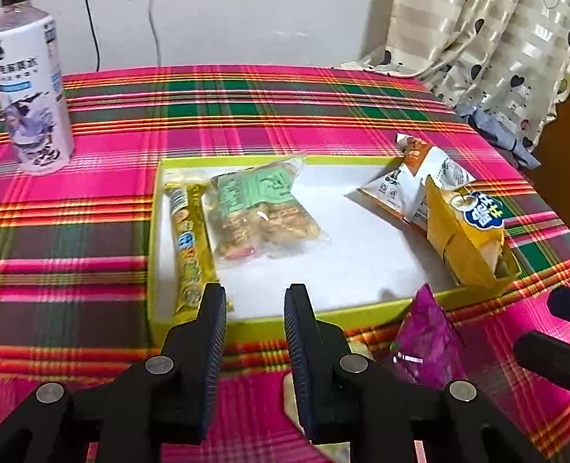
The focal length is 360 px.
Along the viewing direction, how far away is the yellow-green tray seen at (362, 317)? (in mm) It's about 219 mm away.
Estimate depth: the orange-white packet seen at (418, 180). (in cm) Estimated at 28.5 cm.
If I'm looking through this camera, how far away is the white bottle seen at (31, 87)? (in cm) I'd estimate 22.7 cm.
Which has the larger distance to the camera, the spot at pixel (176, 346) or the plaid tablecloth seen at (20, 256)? The more distant is the plaid tablecloth seen at (20, 256).
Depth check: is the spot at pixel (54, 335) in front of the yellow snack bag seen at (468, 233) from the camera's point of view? yes
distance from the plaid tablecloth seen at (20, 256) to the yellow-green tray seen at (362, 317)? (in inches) Around 10.1 in.
